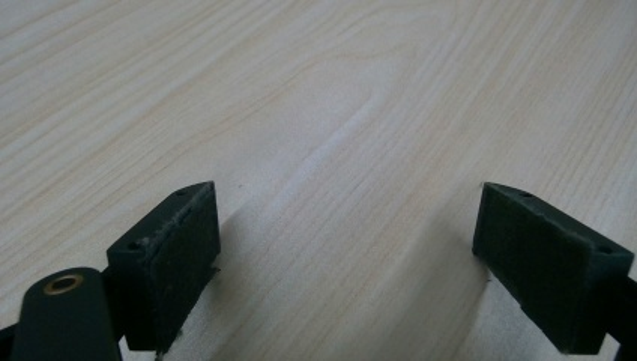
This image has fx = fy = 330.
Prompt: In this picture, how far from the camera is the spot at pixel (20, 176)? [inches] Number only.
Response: 4.5

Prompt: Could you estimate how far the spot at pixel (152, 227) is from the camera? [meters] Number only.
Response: 0.066

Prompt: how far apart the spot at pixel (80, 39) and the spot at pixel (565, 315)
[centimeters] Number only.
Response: 19.2

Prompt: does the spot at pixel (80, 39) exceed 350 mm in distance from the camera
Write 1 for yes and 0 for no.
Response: 0

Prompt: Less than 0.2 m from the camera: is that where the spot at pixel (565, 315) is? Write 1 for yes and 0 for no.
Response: 1

